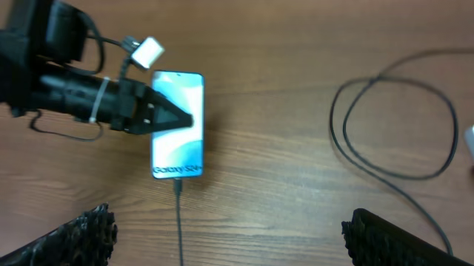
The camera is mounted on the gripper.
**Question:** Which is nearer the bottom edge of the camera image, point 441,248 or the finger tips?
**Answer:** Point 441,248

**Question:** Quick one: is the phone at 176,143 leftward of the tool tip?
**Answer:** Yes

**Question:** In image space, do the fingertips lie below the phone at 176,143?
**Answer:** Yes

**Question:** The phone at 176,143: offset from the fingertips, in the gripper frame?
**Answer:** 8.7 centimeters to the left, then 9.1 centimeters down, then 24.1 centimeters forward

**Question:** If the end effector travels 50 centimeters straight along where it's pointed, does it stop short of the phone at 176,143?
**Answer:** No

